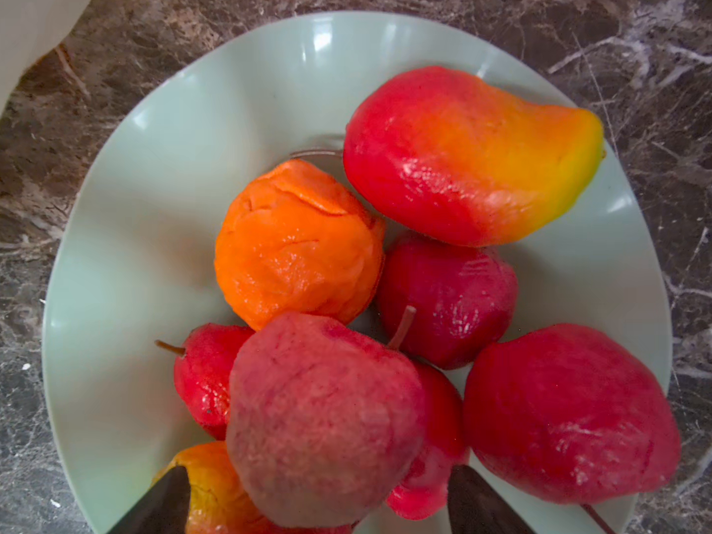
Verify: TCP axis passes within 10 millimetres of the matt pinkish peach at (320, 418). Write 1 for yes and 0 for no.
0

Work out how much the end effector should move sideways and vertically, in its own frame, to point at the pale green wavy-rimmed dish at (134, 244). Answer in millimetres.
left 75 millimetres, up 43 millimetres

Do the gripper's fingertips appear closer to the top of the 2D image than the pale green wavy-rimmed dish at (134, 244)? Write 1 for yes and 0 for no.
0

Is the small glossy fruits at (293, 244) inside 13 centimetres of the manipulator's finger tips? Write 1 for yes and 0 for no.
1

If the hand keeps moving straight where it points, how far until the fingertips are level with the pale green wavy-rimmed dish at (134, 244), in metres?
0.065 metres

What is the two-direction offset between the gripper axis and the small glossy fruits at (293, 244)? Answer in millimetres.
left 9 millimetres, up 48 millimetres

